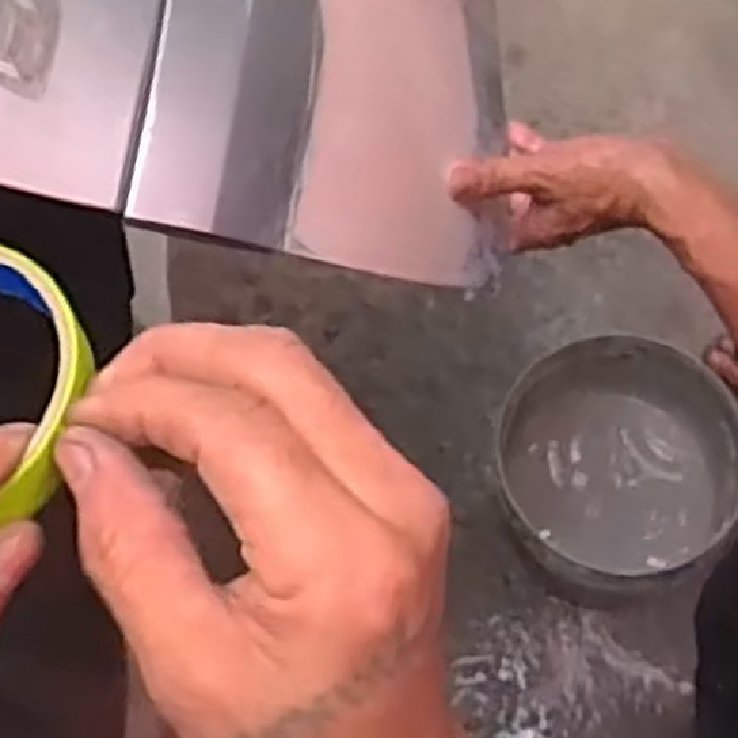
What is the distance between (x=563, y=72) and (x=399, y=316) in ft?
1.736

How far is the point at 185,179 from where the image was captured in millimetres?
412

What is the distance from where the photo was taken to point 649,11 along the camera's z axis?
169.9 centimetres

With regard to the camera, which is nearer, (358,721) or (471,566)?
(358,721)

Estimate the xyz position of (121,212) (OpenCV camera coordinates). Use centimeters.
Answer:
(-9.0, -5.8, 39.5)

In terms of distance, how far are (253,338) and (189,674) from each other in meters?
0.077

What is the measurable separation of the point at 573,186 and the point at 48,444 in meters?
0.372

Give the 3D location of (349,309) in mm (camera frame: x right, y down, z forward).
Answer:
(-29, -91, 1623)

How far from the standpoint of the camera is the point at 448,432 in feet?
5.006

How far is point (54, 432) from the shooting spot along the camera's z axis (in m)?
0.259

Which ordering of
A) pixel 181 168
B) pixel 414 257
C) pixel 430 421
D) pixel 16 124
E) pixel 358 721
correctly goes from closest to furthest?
1. pixel 358 721
2. pixel 16 124
3. pixel 181 168
4. pixel 414 257
5. pixel 430 421

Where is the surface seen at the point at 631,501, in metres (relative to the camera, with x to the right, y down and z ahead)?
(0.327, 0.164, 1.308)

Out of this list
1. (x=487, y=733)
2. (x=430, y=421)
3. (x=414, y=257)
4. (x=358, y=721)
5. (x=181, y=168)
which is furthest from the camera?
(x=430, y=421)

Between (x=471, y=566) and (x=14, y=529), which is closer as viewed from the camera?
(x=14, y=529)

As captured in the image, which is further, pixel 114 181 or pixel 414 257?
pixel 414 257

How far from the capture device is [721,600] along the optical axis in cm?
101.1

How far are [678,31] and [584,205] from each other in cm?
126.1

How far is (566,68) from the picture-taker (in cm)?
174.6

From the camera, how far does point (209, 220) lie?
41.6 cm

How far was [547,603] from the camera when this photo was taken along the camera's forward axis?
4.642 feet

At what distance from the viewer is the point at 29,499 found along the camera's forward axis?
26.1 cm

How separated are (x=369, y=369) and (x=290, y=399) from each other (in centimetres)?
134.6

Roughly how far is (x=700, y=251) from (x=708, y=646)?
26.86 inches
